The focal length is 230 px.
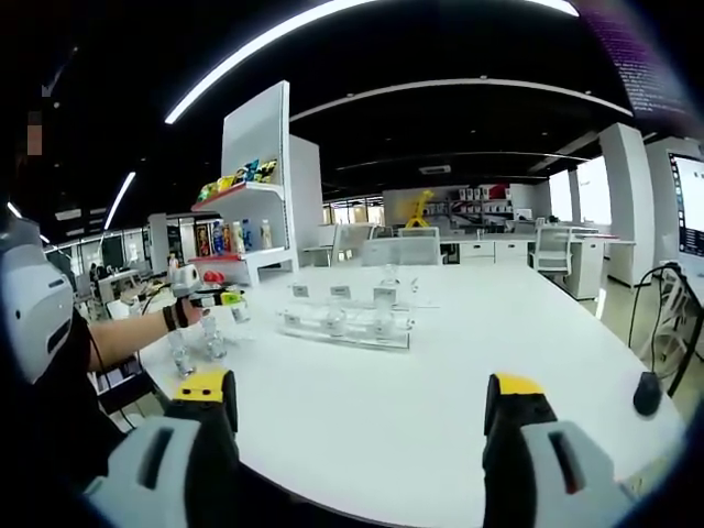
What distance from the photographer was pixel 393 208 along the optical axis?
548.8 centimetres

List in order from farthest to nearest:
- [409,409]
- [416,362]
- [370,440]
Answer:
[416,362]
[409,409]
[370,440]

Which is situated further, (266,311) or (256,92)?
(256,92)

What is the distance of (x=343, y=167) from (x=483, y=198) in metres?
3.514

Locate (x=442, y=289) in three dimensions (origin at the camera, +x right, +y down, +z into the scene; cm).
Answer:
(29.3, 8.9, 80.7)

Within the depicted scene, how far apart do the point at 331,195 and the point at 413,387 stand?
564.9cm

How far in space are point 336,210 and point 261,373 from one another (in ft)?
18.082

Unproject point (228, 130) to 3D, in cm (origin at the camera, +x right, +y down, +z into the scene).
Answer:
(-109.6, -110.7, 143.3)

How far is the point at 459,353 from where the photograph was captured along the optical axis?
1.301 feet

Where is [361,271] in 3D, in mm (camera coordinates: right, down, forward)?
(-4, 32, 1270)

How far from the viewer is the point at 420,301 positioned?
702 mm

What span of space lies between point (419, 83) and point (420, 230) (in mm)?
1881

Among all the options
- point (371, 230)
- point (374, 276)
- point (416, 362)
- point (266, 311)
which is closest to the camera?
point (416, 362)

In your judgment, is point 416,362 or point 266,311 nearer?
point 416,362

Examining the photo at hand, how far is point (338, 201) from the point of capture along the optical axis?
18.268 feet

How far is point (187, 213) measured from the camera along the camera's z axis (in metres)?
5.902

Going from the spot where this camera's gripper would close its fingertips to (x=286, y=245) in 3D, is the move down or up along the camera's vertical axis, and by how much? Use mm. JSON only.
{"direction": "up", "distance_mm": 174}

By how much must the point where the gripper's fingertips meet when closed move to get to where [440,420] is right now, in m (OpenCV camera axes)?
(0.092, 0.149, 0.115)

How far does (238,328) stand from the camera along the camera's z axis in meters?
0.585

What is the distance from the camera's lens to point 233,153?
1437 millimetres

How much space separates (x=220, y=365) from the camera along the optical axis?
39.1 centimetres

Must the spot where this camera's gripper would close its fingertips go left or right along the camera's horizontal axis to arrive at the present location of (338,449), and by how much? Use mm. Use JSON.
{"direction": "left", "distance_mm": 40}

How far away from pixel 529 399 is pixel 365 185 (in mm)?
5927

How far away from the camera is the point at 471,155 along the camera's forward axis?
14.861 ft

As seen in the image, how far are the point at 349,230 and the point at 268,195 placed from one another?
0.695 m

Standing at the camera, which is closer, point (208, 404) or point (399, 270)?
point (208, 404)

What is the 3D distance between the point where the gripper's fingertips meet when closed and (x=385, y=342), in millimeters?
349
